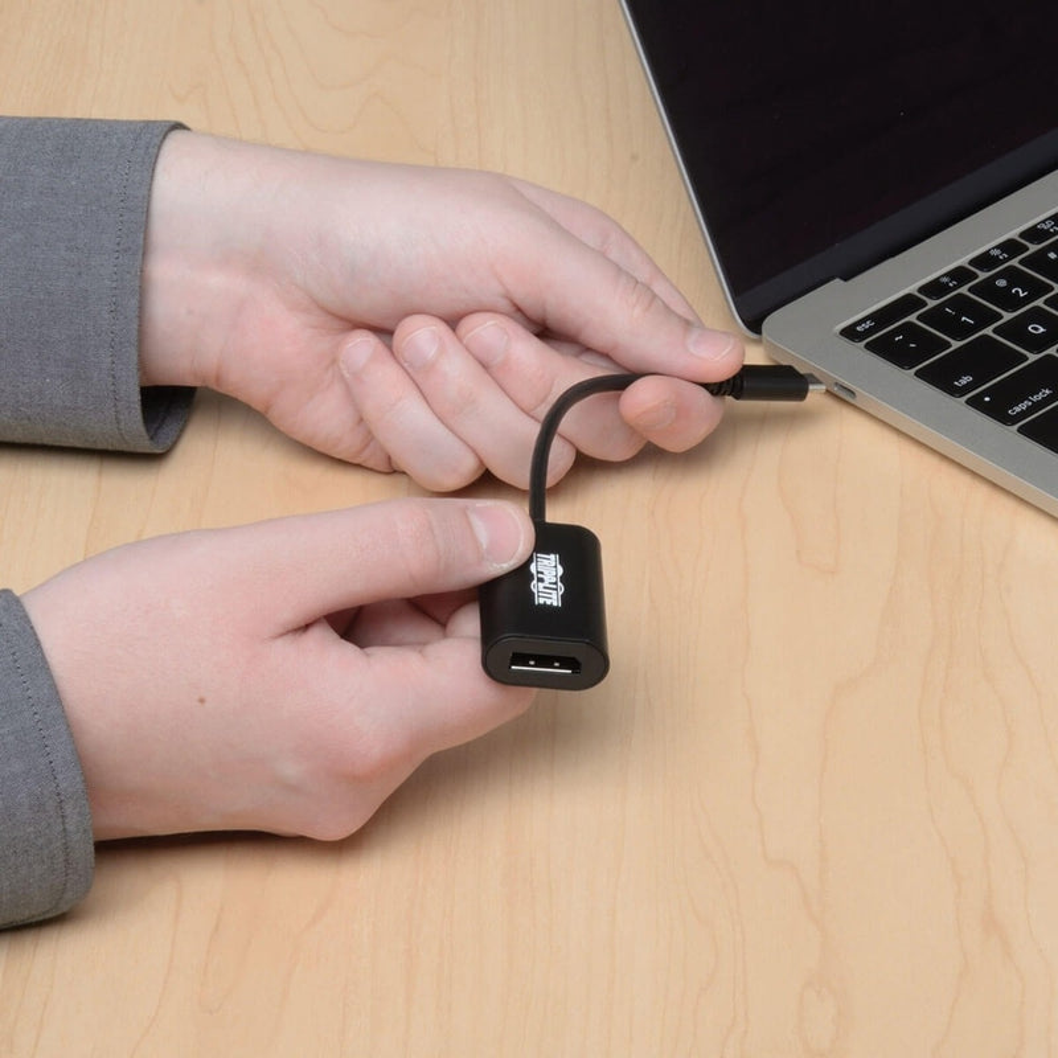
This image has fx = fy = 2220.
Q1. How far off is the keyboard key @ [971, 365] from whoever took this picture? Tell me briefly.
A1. The distance from the camera to the keyboard key @ [971, 365] is 45.5 cm.

